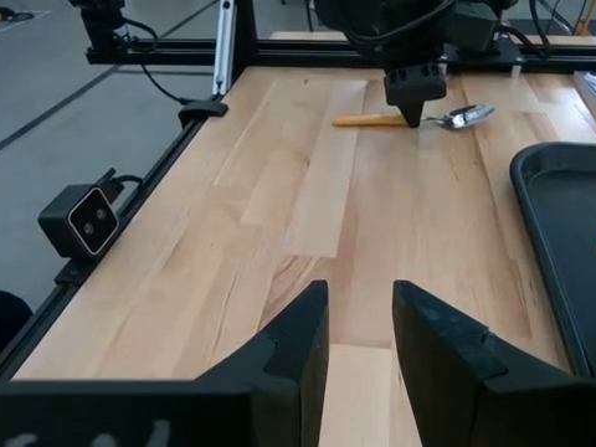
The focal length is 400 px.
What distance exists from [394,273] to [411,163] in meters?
0.16

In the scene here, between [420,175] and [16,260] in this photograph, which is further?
[16,260]

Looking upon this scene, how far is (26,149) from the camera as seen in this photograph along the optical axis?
2.26 metres

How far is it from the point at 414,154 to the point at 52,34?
14.433 ft

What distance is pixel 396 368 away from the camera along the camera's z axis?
0.25m

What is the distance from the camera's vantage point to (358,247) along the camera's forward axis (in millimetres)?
336

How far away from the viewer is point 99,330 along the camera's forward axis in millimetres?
295

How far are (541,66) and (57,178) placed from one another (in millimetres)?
2109

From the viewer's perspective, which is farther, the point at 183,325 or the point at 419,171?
the point at 419,171

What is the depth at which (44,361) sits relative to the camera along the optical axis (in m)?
0.28

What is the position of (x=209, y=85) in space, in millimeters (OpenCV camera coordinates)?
(-143, -225, 668)

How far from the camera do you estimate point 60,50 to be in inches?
135.11

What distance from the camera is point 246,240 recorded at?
35.5 cm

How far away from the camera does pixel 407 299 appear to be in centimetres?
9.1

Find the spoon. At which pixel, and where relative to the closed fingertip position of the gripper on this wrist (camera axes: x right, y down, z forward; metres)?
[468,117], offset (0.185, -0.146, 0.358)

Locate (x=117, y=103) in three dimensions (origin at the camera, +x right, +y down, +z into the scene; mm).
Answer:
(-1132, -755, 2622)

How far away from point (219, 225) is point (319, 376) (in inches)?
11.86

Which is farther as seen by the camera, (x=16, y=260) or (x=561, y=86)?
(x=16, y=260)
